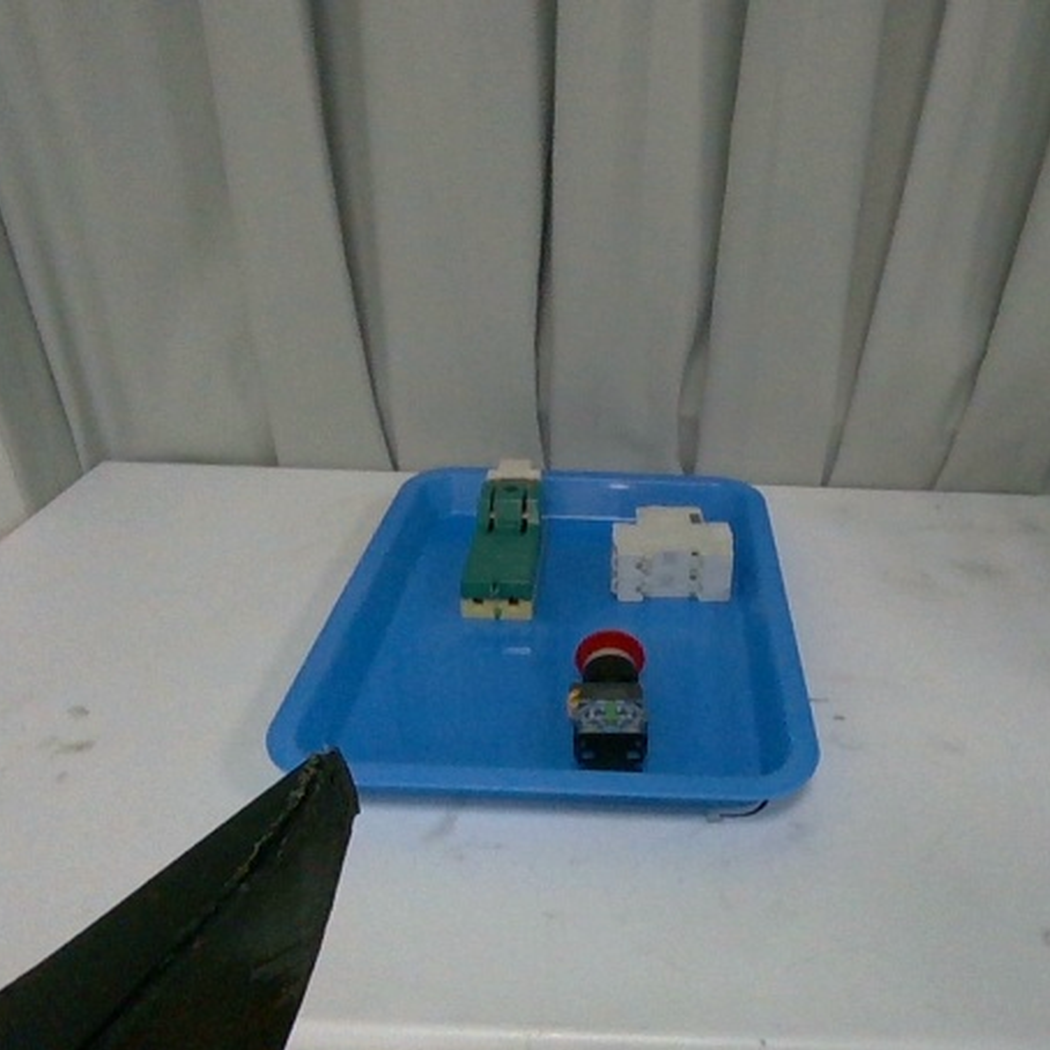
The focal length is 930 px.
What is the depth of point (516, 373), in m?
0.681
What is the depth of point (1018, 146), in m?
0.600
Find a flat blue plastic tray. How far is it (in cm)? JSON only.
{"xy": [401, 697], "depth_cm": 50.7}
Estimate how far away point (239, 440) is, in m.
0.721
